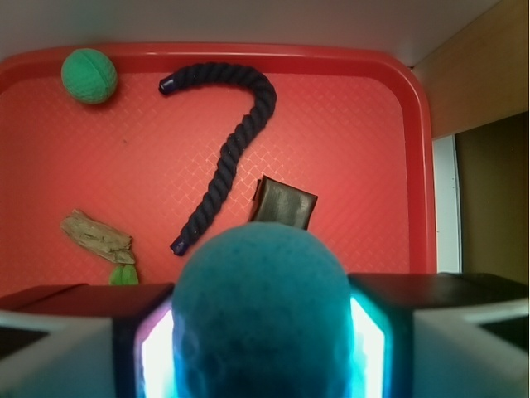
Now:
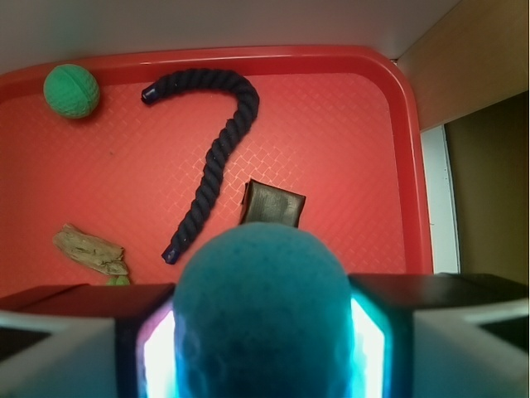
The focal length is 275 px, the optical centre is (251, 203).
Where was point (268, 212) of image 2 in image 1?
[280, 210]
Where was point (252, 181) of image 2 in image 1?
[265, 177]
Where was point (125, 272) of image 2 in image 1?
[132, 261]
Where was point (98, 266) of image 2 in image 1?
[106, 253]
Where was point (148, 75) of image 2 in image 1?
[167, 65]
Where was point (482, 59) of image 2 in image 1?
[499, 72]
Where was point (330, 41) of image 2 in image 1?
[349, 45]
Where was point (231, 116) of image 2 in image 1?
[248, 112]
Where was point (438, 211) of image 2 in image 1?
[444, 218]
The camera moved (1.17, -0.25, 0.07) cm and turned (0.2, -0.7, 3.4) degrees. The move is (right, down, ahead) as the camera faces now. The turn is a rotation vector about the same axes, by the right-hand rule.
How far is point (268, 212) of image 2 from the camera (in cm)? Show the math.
Same point in image 1: (280, 210)
Lens distortion: small
Without the rotation = (280, 210) rotated by (-0.2, 0.7, -3.4) degrees = (284, 209)
Shift in x = 284 - 268 = 16 px
Pixels from centre = 284 - 251 = 33 px
Depth = (focal length × move right - pixels from centre × move ahead) / shift = (275 × 1.17 - 33 × 0.07) / 16 = (321.75 - 2.31) / 16 = 319.44 / 16 = 20.0 cm
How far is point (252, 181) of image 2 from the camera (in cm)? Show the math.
Same point in image 1: (265, 177)
Lens distortion: small
Without the rotation = (265, 177) rotated by (-0.2, 0.7, -3.4) degrees = (267, 177)
Shift in x = 267 - 252 = 15 px
Pixels from centre = 267 - 251 = 16 px
Depth = (focal length × move right - pixels from centre × move ahead) / shift = (275 × 1.17 - 16 × 0.07) / 15 = (321.75 - 1.12) / 15 = 320.63 / 15 = 21.4 cm
